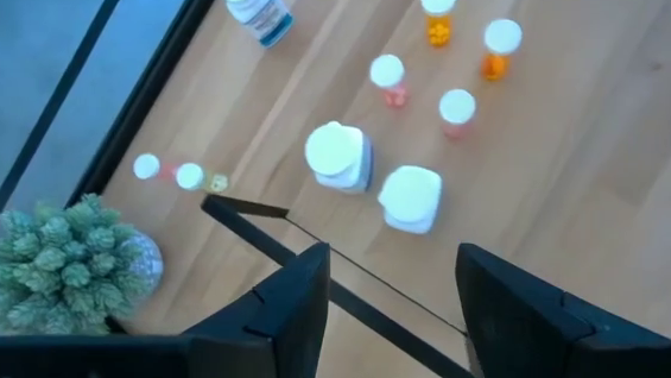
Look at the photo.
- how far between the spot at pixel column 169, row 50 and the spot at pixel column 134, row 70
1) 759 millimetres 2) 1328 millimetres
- 2
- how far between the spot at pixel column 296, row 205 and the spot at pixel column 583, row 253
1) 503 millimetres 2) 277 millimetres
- 2
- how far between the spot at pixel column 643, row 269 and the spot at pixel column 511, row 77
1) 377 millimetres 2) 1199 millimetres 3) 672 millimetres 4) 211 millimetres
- 4
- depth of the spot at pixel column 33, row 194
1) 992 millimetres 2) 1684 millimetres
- 2
